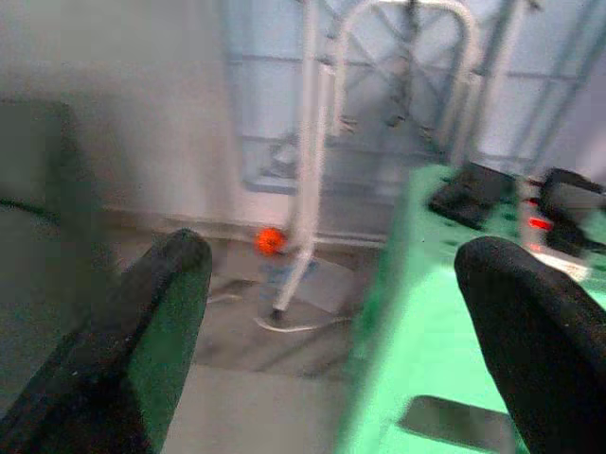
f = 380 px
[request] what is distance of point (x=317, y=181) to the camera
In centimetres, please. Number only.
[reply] 90.1
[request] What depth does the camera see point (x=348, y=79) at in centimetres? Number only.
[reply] 80.7
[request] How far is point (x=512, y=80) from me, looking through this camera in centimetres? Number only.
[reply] 78.0
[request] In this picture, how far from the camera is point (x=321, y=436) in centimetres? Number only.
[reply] 77.8
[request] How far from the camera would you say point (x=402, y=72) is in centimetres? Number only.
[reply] 78.3
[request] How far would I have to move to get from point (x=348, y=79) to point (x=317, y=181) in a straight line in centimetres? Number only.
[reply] 23.4
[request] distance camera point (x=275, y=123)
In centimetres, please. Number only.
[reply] 89.7
